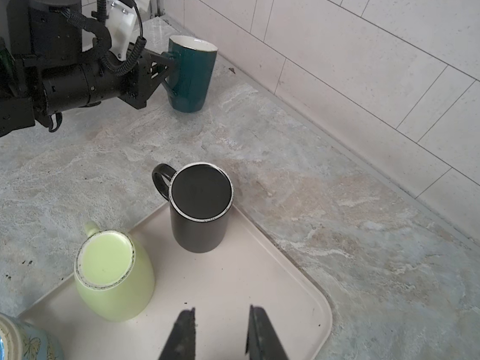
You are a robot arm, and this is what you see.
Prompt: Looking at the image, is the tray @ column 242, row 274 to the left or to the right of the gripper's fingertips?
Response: Right.

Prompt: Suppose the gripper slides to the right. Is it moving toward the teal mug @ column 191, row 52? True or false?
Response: False.

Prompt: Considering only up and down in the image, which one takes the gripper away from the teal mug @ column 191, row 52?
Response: Down.

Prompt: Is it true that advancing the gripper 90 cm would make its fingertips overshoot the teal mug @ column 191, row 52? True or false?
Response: True.

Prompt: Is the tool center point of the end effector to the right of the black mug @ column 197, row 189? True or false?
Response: True.

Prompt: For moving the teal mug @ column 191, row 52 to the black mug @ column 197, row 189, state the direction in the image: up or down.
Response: Down.

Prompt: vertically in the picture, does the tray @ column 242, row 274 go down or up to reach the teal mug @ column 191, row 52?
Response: Up.

